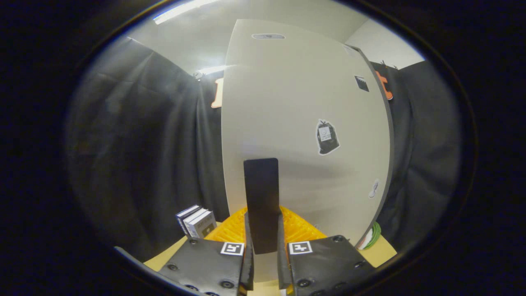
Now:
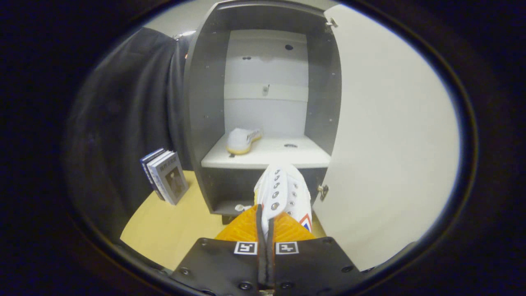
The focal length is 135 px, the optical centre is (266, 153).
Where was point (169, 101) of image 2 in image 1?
[200, 156]
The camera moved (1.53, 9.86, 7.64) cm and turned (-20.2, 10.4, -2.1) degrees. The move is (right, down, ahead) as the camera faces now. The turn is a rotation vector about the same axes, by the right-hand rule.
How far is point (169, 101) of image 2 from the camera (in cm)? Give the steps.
Match in image 1: (200, 156)
Lens distortion: too large to triangulate
Depth by eye ≈ 60.8 cm
